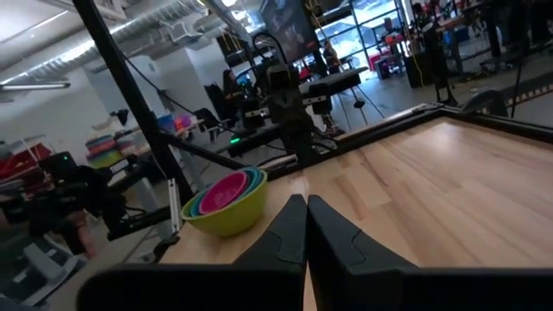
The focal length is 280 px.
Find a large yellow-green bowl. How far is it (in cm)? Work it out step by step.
Position in the image: (230, 215)
Edge pixels: (192, 225), (266, 196)
Apparent span = √((266 − 192)² + (225 − 196)²) = 79 px
True span ≈ 14.6 cm
Depth = focal length × true span / apparent span = 280 × 14.6 / 79 = 51.7 cm
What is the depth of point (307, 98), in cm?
59.1
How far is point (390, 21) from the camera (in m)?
4.52
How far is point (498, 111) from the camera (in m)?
0.60
